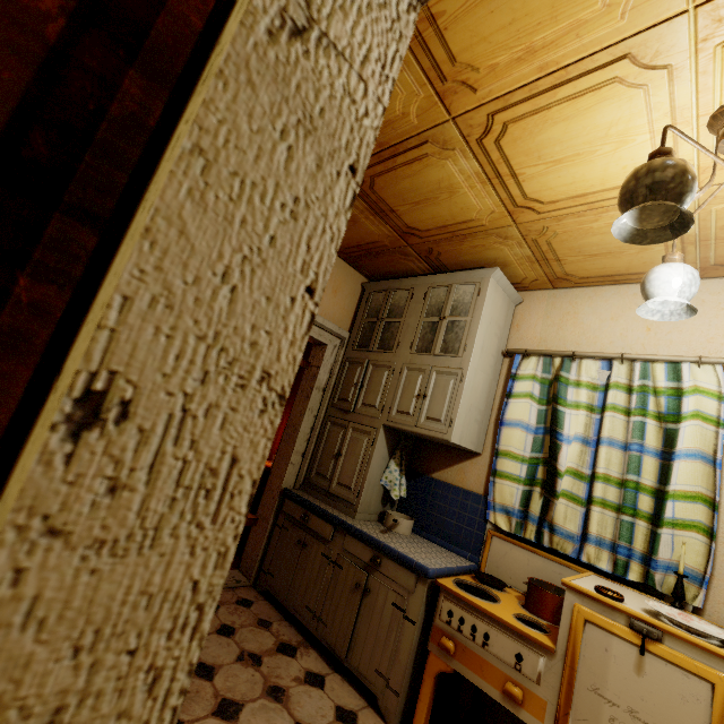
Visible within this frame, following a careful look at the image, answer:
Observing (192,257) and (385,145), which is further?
(385,145)

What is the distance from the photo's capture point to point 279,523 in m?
3.00

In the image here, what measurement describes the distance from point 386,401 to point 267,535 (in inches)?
59.9

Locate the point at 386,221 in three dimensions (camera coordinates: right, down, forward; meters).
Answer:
(0.18, -1.02, 2.63)

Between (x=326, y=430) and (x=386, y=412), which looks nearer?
(x=386, y=412)

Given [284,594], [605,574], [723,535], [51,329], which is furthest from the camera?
[284,594]

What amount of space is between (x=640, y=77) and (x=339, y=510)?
290 cm

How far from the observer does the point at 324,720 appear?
184cm

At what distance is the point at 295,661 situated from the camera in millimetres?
2217

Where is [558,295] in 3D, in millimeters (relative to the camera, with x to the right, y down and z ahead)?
(1516, -511, 2797)

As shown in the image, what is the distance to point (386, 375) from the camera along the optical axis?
300 centimetres

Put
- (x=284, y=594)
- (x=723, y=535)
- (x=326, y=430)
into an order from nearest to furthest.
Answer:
(x=723, y=535), (x=284, y=594), (x=326, y=430)

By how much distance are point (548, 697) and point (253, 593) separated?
2.14 meters

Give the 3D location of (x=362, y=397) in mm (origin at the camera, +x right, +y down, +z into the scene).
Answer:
(5, 305, 3094)

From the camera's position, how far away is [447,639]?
1890 mm

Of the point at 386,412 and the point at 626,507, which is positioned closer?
the point at 626,507

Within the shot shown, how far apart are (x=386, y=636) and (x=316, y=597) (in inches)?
24.3

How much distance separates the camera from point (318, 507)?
2.74 m

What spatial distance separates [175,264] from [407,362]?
2583 millimetres

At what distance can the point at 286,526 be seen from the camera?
2.93 meters

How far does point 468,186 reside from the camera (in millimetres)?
2072

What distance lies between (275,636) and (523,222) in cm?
311

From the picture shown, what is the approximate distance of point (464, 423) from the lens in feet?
8.28
